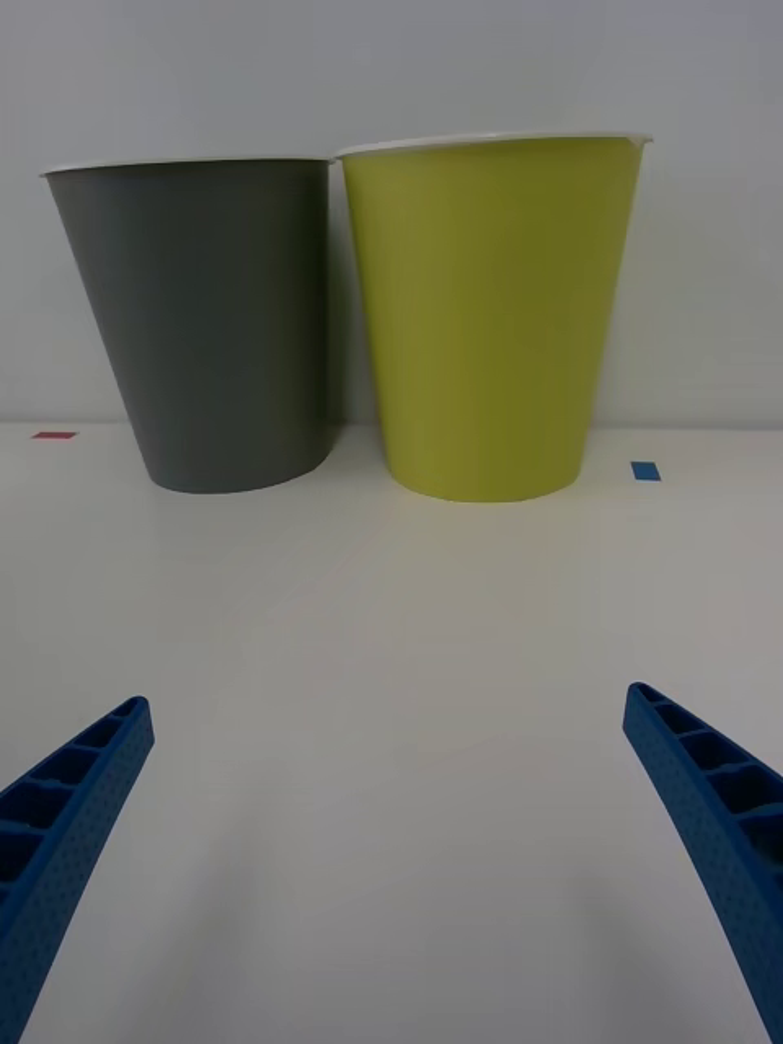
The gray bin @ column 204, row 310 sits 42.6 cm from the camera.
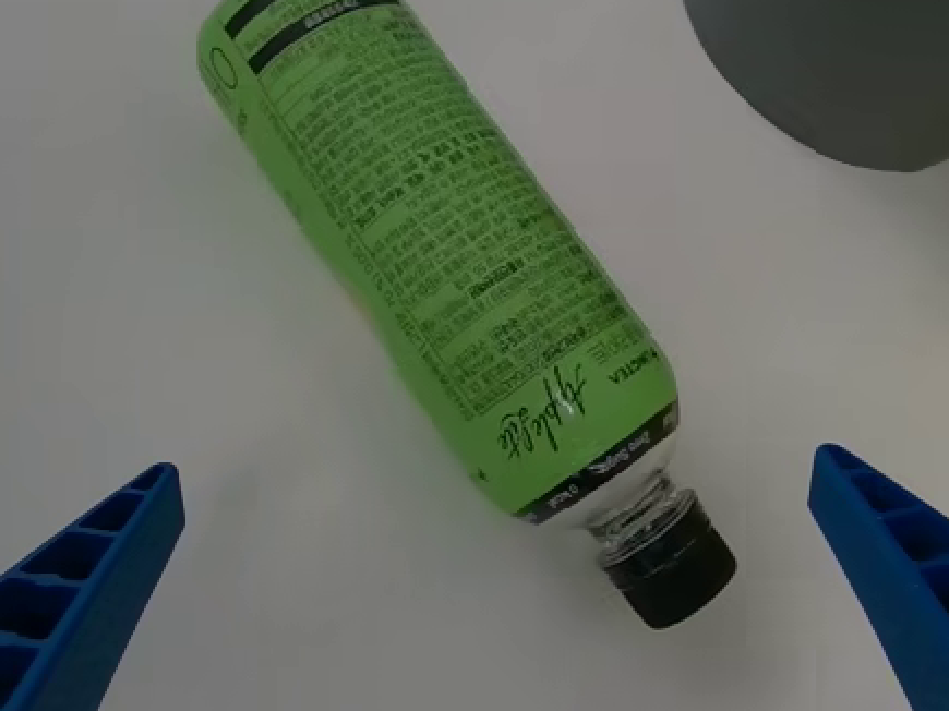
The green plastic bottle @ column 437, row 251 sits 21.4 cm from the camera.
